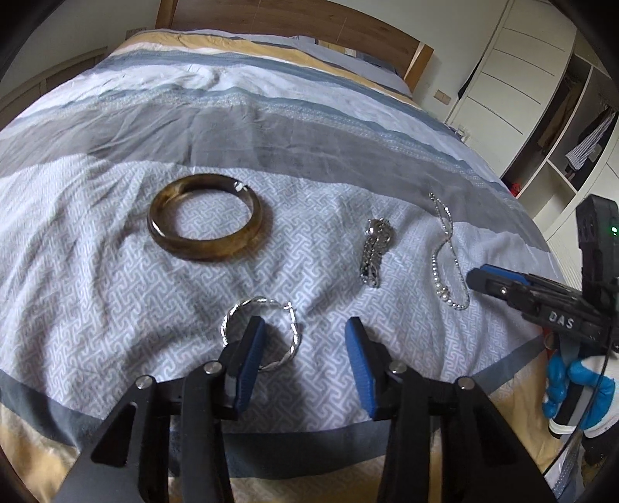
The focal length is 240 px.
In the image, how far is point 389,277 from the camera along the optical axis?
158 mm

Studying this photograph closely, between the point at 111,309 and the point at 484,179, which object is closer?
the point at 111,309

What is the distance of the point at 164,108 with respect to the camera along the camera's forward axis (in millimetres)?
218

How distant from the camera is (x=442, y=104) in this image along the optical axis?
4.685 feet

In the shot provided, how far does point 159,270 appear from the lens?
10.6 cm

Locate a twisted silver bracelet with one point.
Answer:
[288,332]

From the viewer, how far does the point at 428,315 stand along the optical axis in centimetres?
14.8

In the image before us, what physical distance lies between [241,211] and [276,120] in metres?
0.179

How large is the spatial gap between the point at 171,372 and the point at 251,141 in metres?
0.206

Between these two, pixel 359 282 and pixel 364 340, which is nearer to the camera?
pixel 364 340

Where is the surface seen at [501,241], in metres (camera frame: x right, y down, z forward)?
(0.300, -0.030, 0.272)

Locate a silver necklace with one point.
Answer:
(444, 255)

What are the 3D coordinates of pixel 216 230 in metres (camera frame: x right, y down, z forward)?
(-0.053, -0.018, 0.134)

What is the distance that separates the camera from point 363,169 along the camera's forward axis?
0.243 metres

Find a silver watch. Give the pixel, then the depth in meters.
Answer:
(374,252), 0.167 meters

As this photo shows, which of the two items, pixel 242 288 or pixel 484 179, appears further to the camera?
pixel 484 179

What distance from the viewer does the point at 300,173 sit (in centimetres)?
19.5

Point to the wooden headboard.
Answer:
(309, 23)

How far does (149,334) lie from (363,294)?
0.395 ft

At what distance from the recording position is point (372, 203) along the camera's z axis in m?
0.205

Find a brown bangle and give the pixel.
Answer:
(204, 216)

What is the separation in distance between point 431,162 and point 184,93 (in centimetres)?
43.3
